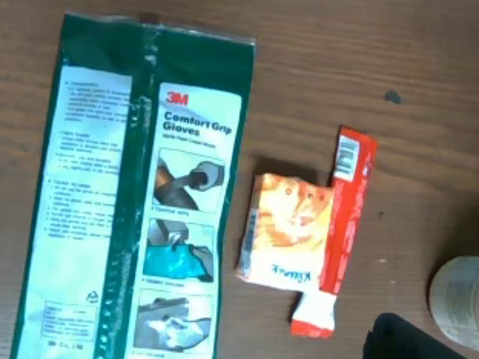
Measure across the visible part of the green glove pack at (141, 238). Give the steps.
Physical size: about 12.8 cm
Opposite edges: (33, 225), (222, 248)
Size in the image = sqrt((222 - 33)^2 + (248 - 225)^2) = 190 px
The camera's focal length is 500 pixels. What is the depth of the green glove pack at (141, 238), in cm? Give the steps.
Distance from the camera = focal length * physical size / size in the image = 500 * 12.8 / 190 = 33.7 cm
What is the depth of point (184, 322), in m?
0.331
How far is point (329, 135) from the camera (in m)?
0.378
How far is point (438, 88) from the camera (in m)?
0.397
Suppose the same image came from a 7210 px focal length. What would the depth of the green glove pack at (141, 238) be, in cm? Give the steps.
Distance from the camera = focal length * physical size / size in the image = 7210 * 12.8 / 190 = 485.7 cm
